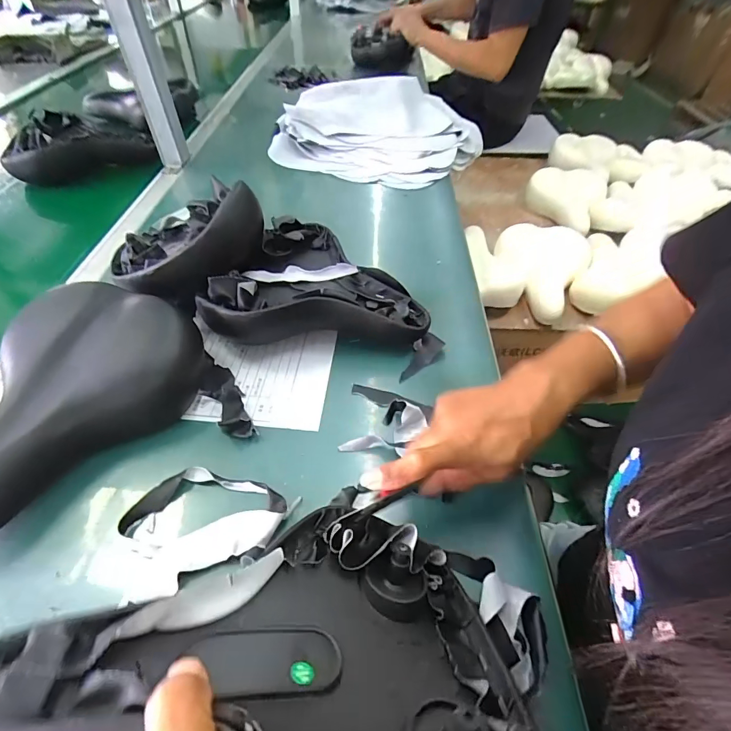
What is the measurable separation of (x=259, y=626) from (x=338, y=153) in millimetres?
799

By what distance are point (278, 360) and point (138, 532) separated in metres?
0.202

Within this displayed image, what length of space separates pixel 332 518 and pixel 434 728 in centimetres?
12.4

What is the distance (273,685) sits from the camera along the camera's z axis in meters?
0.182

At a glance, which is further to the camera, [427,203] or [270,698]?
[427,203]

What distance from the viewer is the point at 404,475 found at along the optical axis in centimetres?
25.7

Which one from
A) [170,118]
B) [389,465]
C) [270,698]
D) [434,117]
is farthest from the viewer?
[434,117]

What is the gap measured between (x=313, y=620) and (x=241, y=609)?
0.124 ft

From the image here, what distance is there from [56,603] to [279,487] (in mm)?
169

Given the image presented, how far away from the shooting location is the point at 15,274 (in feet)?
3.396

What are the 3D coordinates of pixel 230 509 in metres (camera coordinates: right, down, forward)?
(-0.111, 0.118, 0.333)

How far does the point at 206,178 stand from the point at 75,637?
0.809 m

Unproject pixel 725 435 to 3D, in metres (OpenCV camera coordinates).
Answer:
(0.150, 0.029, 0.168)

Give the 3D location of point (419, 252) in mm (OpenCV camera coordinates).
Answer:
(85, -178, 640)

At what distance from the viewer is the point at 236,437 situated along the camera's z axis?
1.229ft

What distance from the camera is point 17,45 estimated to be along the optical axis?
1242 mm

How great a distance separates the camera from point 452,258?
619 millimetres

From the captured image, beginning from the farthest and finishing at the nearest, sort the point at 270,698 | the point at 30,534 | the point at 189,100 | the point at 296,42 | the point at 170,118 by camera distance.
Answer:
the point at 296,42
the point at 189,100
the point at 170,118
the point at 30,534
the point at 270,698

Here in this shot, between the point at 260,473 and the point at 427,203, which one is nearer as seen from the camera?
the point at 260,473

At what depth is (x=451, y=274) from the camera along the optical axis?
0.587 m

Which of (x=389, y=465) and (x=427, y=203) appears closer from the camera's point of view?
(x=389, y=465)

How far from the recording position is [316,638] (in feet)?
0.677

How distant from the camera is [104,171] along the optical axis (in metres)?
0.751
